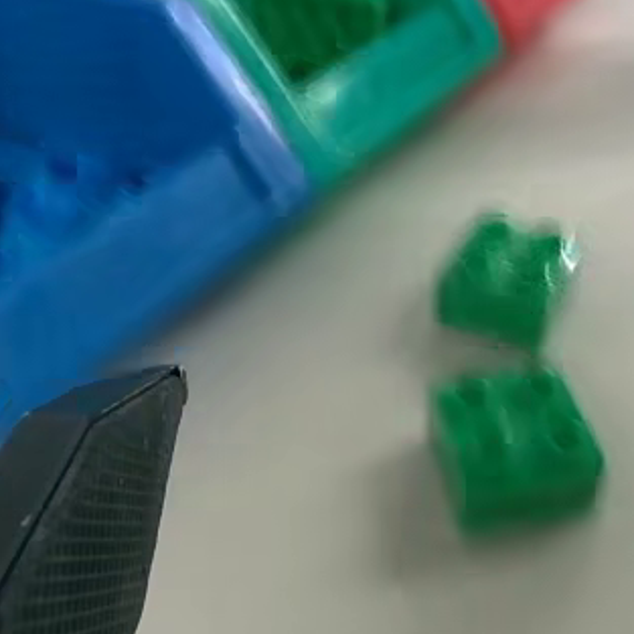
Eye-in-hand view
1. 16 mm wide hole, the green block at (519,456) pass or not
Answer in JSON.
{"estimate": false}
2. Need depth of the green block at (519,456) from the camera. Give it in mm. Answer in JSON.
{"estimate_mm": 165}
